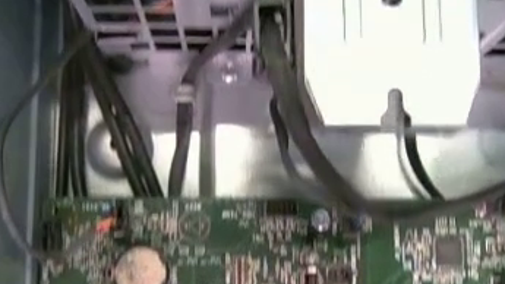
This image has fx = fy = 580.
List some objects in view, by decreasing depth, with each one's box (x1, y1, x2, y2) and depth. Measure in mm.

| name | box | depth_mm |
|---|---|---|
| black cable | [167, 101, 195, 198] | 250 |
| black cable | [69, 67, 88, 198] | 249 |
| black cable | [54, 63, 72, 198] | 245 |
| black cable | [82, 47, 164, 198] | 244 |
| black cable | [400, 113, 445, 201] | 240 |

